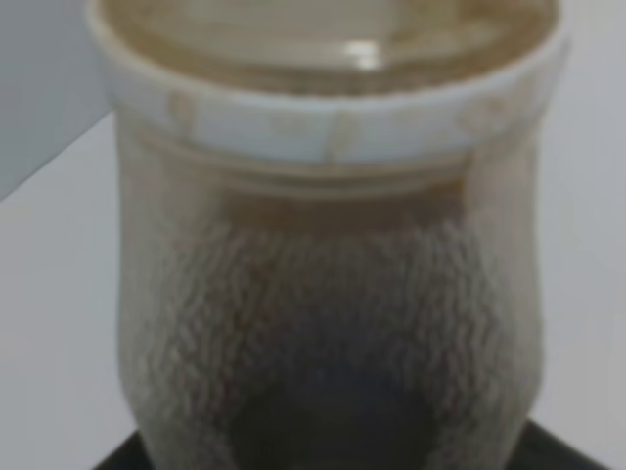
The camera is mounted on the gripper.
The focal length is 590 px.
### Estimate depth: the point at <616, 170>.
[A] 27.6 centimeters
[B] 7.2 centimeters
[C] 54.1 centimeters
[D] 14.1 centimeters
A

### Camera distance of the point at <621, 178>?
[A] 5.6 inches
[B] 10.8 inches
B

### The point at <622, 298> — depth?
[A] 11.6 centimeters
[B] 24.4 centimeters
B

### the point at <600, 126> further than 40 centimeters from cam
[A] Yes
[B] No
B

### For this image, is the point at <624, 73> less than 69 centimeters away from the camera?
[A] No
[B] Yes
B

